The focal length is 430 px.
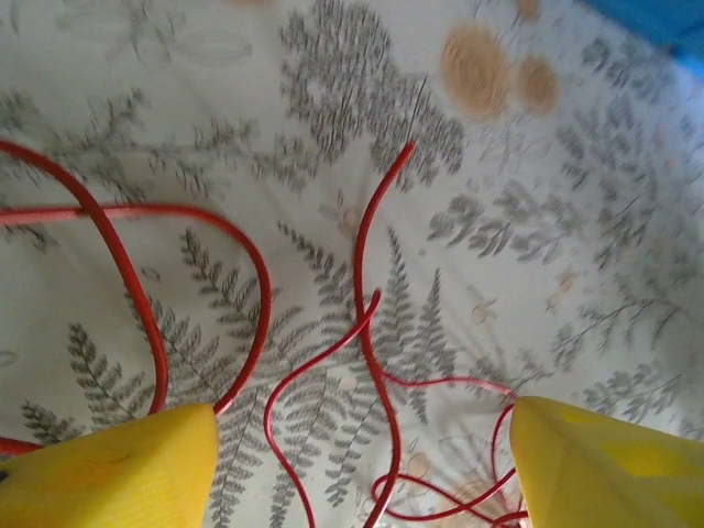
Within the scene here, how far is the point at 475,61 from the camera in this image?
0.185 meters

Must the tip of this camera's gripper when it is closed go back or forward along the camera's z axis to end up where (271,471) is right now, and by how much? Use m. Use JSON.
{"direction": "forward", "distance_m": 0.043}

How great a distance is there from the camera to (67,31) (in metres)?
0.109

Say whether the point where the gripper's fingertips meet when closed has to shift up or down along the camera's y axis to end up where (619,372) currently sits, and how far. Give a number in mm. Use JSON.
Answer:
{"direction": "down", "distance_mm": 27}

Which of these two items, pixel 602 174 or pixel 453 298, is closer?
pixel 453 298

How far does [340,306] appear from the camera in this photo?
150 millimetres

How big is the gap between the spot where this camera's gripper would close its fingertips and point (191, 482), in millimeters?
36

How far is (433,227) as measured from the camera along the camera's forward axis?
172 millimetres

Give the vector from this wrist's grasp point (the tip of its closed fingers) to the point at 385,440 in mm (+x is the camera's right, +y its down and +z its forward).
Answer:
(9, 31, 66)

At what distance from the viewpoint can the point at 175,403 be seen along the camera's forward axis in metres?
0.122

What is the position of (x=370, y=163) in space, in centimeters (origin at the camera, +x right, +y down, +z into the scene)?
(0.5, -3.7, 15.7)

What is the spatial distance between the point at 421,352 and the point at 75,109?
13.7 centimetres

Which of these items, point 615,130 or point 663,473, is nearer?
point 663,473

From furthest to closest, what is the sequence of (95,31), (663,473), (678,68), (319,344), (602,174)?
1. (678,68)
2. (602,174)
3. (319,344)
4. (95,31)
5. (663,473)

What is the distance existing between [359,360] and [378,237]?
0.045 m

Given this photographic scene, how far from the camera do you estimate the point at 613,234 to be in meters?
0.239

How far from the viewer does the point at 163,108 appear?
0.396 ft

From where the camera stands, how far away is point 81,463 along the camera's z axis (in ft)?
0.235

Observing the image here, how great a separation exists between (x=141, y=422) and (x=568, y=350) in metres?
0.202

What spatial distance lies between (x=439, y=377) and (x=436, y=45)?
0.135m

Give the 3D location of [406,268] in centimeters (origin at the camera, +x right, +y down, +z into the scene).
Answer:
(1.9, 0.2, 16.5)

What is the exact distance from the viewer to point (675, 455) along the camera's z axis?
0.066 m

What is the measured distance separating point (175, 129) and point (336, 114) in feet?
0.177

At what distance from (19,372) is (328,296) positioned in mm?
86

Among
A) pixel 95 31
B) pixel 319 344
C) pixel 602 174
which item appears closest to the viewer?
pixel 95 31

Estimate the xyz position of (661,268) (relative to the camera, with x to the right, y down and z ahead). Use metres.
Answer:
(0.193, 0.003, 0.268)

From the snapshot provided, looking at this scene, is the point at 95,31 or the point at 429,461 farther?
the point at 429,461
